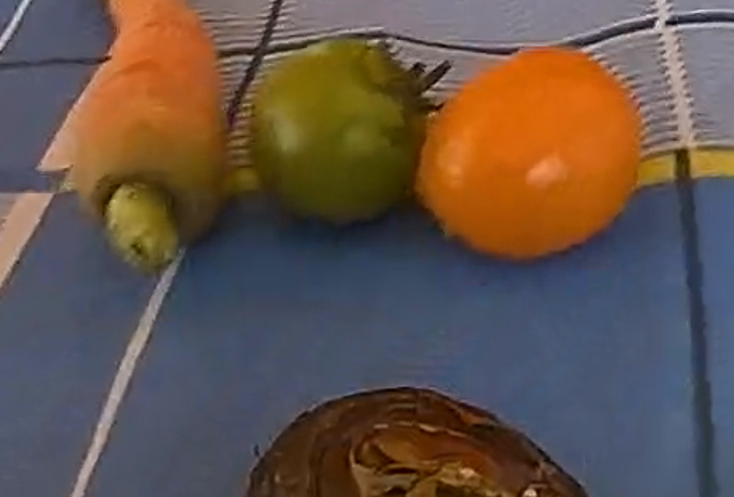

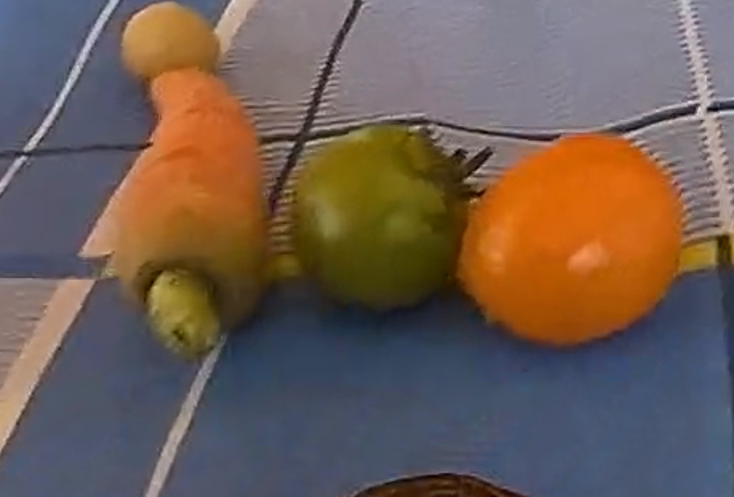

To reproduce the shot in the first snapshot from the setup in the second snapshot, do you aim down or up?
down
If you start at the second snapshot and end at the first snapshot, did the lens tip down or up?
down
